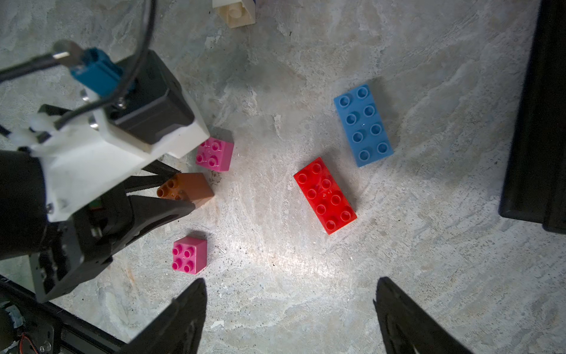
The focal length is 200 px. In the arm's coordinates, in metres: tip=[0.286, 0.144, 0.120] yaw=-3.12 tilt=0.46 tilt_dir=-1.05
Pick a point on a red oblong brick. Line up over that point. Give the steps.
Red oblong brick: at (325, 196)
Where the gripper would land: (315, 220)
Gap right in the image ≈ 0.011 m
Gap up in the image ≈ 0.027 m
Image right, in the arm's axes = (cos(yaw), sin(yaw)) = (cos(-3.12), sin(-3.12)) = (-1.000, -0.022)
Image up, in the arm's axes = (-sin(yaw), cos(yaw)) = (0.022, -1.000)
Move = gap right × image right + gap up × image up = 0.011 × (-1.000, -0.022) + 0.027 × (0.022, -1.000) = (-0.010, -0.027) m
Target = tip + move = (0.286, 0.144) + (-0.010, -0.027) = (0.276, 0.117) m
Length of the move = √((-0.010)² + (-0.027)²) = 0.029 m
Lined up to begin with (within 0.02 m)? 0.029 ≥ 0.02, so no
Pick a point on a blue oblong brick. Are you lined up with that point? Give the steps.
Blue oblong brick: at (363, 126)
Where the gripper would land: (315, 220)
Gap right in the image ≈ 0.042 m
Gap up in the image ≈ 0.086 m
Image right, in the arm's axes = (cos(yaw), sin(yaw)) = (cos(-3.12), sin(-3.12)) = (-1.000, -0.022)
Image up, in the arm's axes = (-sin(yaw), cos(yaw)) = (0.022, -1.000)
Move = gap right × image right + gap up × image up = 0.042 × (-1.000, -0.022) + 0.086 × (0.022, -1.000) = (-0.040, -0.087) m
Target = tip + move = (0.286, 0.144) + (-0.040, -0.087) = (0.246, 0.057) m
Length of the move = √((-0.040)² + (-0.087)²) = 0.096 m
Lined up (within 0.02 m)? 0.096 ≥ 0.02, so no
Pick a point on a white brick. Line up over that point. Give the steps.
White brick: at (236, 12)
Where the gripper would land: (315, 220)
Gap right in the image ≈ -0.079 m
Gap up in the image ≈ 0.193 m
Image right, in the arm's axes = (cos(yaw), sin(yaw)) = (cos(-3.12), sin(-3.12)) = (-1.000, -0.022)
Image up, in the arm's axes = (-sin(yaw), cos(yaw)) = (0.022, -1.000)
Move = gap right × image right + gap up × image up = -0.079 × (-1.000, -0.022) + 0.193 × (0.022, -1.000) = (0.083, -0.191) m
Target = tip + move = (0.286, 0.144) + (0.083, -0.191) = (0.369, -0.047) m
Length of the move = √(0.083² + (-0.191)²) = 0.208 m
Lined up to begin with (within 0.02 m)? 0.208 ≥ 0.02, so no
